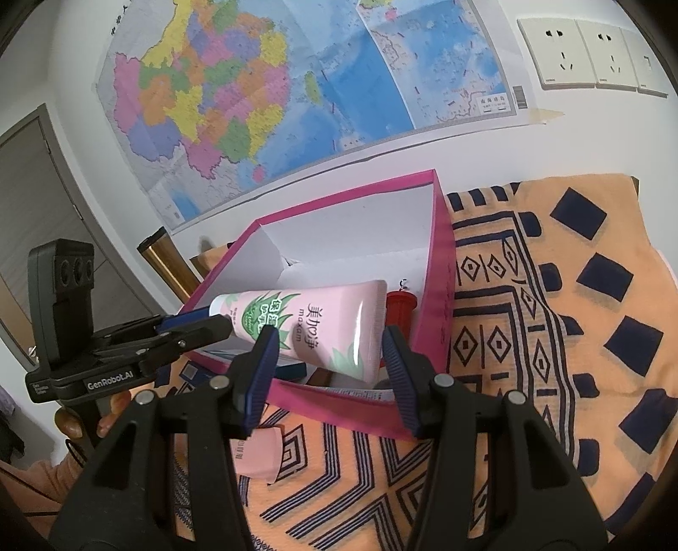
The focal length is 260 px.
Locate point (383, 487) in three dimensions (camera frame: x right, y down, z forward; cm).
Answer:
(4.1, 16.8, 14.2)

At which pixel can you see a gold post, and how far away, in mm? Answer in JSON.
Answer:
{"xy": [170, 263], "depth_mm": 500}

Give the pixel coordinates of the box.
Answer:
[441,297]

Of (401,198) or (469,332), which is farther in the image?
(401,198)

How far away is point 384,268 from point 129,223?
1.13 meters

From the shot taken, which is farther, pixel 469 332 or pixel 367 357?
pixel 469 332

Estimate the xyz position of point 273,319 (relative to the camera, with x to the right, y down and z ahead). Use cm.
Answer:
(-3.2, 3.1, 14.9)

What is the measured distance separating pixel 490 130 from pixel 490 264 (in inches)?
6.32

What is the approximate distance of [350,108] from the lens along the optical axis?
0.29m

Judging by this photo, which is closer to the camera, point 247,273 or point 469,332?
point 469,332

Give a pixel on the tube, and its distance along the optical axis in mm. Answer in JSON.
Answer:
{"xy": [322, 322], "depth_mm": 130}

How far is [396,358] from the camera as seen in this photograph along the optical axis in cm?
9.6

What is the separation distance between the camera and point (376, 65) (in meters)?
0.24

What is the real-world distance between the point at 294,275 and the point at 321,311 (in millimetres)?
304

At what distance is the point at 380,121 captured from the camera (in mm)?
290

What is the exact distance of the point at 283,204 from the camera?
46.0cm

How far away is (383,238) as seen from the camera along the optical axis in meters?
0.34

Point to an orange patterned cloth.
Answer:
(551, 339)

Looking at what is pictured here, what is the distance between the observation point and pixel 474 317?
22.6cm

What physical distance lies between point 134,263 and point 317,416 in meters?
1.49

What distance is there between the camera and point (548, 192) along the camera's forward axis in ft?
0.70
